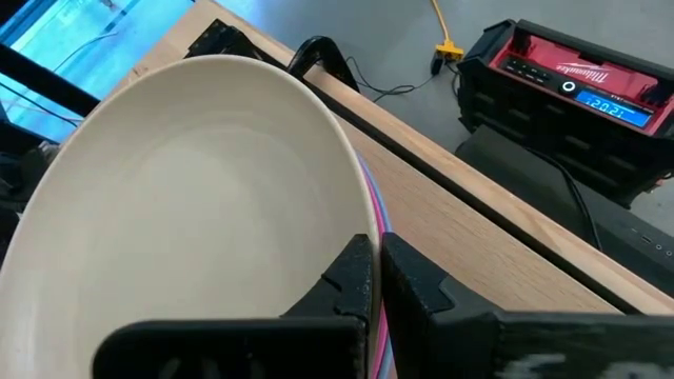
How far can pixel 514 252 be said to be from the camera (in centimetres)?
27.8

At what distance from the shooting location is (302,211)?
0.510ft

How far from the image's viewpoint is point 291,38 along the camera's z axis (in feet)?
5.33

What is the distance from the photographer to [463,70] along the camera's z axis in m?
0.91

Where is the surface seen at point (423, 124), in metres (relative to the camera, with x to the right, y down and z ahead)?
(0.289, -0.241, 1.241)

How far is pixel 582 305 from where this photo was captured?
25.1 cm

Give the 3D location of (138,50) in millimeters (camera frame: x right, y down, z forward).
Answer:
(-1225, -840, 2012)

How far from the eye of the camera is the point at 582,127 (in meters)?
0.79

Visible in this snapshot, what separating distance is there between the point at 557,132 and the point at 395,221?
29.45 inches

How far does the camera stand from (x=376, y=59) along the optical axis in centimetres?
141.6

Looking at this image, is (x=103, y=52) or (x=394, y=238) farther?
(x=103, y=52)

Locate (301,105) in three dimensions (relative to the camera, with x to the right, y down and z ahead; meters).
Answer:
(-0.018, -0.036, 0.144)

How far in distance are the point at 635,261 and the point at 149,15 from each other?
260.1cm

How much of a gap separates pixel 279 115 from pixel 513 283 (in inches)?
8.95

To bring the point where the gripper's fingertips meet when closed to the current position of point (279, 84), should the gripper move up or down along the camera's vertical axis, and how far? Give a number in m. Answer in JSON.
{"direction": "up", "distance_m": 0.064}

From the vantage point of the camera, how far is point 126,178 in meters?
0.19

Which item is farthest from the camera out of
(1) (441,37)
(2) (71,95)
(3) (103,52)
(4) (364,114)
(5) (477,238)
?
(3) (103,52)

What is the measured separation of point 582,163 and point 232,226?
3.231 feet

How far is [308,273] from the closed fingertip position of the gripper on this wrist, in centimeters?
5.1

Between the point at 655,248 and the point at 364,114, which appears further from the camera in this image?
the point at 655,248

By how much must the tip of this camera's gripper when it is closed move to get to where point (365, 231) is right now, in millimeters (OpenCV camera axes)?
(-3, -4, 16)

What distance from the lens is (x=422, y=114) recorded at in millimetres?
1259

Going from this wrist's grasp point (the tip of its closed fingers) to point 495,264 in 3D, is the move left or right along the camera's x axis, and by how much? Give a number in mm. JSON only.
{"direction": "right", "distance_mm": 113}

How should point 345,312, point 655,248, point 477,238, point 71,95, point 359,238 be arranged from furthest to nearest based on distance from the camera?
1. point 71,95
2. point 655,248
3. point 477,238
4. point 359,238
5. point 345,312

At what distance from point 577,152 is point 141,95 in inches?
38.50

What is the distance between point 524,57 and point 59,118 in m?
2.41

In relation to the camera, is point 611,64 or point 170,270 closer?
point 170,270
